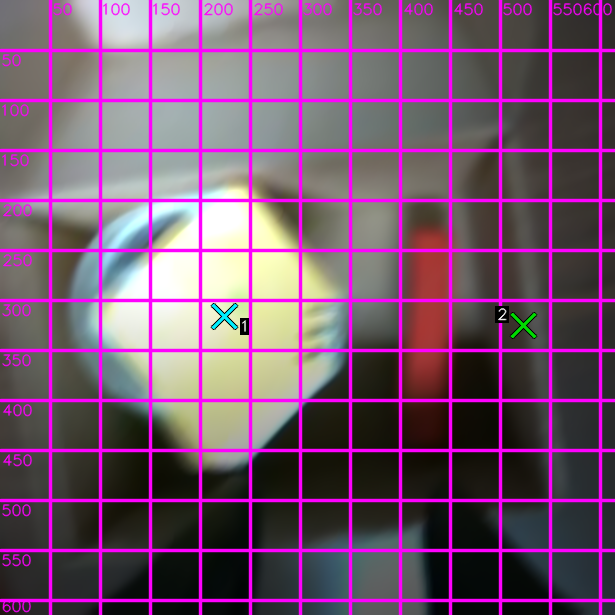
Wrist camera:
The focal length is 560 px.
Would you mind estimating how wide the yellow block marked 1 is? around 8.2 cm
